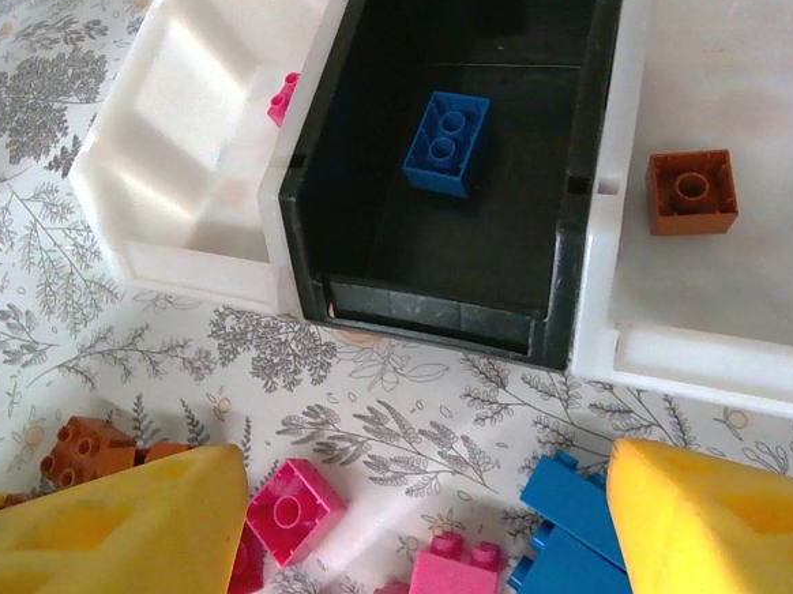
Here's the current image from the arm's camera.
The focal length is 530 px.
Input: To make the blue brick at 442,161's bounding box enclose the pink brick at 297,508 as well, do you extend it on the left or right side?
Output: left
Input: Sweeping across the image from its right edge, which of the pink brick at 297,508 or the blue brick at 442,161 would the gripper draw level with first?
Output: the blue brick
